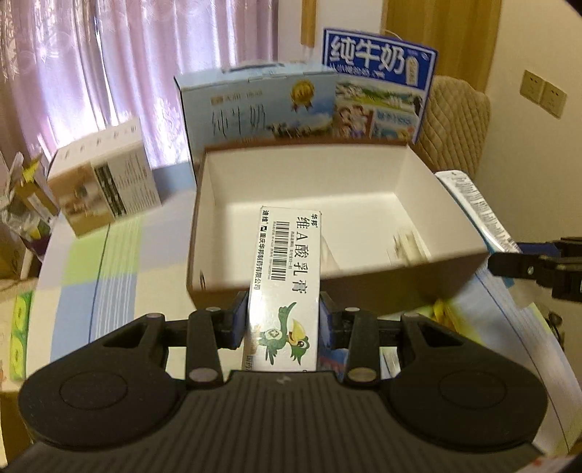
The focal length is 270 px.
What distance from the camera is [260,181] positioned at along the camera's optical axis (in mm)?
434

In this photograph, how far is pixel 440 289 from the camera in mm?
289

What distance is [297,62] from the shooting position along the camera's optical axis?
44.5cm

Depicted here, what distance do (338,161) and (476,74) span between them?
0.689 meters

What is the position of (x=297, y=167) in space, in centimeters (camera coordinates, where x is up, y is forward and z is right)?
(10.2, 42.4, 2.1)

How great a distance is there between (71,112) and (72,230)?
3.424ft

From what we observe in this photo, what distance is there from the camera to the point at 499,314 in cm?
30.7

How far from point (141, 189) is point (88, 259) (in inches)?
5.97

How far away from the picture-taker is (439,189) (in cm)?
35.3

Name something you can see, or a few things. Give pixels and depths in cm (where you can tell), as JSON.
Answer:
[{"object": "checked tablecloth", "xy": [120, 255], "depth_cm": 37.5}, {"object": "tube", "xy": [473, 211]}, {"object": "open brown cardboard box", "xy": [338, 277], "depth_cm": 22.3}, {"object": "light blue milk carton case", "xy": [258, 106], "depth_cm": 40.4}, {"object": "white ointment carton", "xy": [287, 287], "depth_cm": 13.7}, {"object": "white product box", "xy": [106, 182], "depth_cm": 36.3}]

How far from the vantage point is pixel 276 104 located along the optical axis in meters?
0.416

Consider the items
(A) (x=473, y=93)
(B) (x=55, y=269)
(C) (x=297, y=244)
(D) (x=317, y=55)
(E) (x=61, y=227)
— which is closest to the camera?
(C) (x=297, y=244)

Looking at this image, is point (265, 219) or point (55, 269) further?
point (55, 269)

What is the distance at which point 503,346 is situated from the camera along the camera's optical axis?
0.269m

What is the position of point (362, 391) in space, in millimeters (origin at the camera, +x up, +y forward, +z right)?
(-38, 54, 18)

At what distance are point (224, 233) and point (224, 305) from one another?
0.660 ft

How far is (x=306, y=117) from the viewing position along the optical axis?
1.503 feet

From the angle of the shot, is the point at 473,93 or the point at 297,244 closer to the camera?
the point at 297,244
